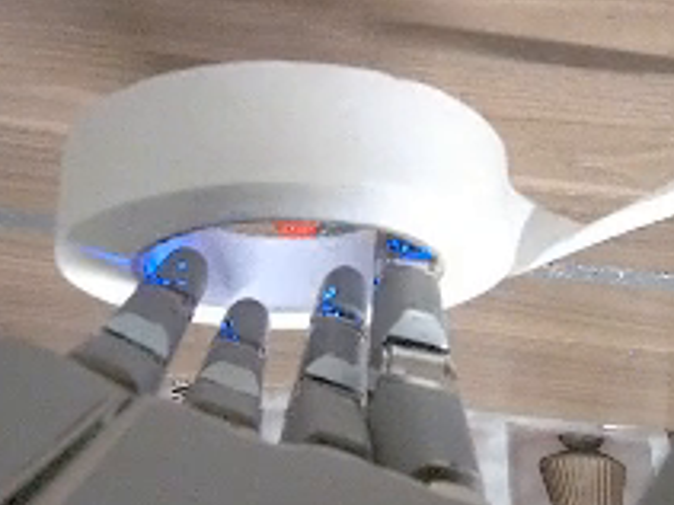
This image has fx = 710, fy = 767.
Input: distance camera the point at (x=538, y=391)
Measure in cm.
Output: 56.8
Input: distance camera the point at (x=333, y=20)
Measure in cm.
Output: 26.6
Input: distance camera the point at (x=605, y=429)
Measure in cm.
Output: 62.4
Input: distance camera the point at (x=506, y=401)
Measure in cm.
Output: 59.4
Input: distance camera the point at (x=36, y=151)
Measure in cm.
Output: 36.0
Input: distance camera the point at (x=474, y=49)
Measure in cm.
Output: 27.0
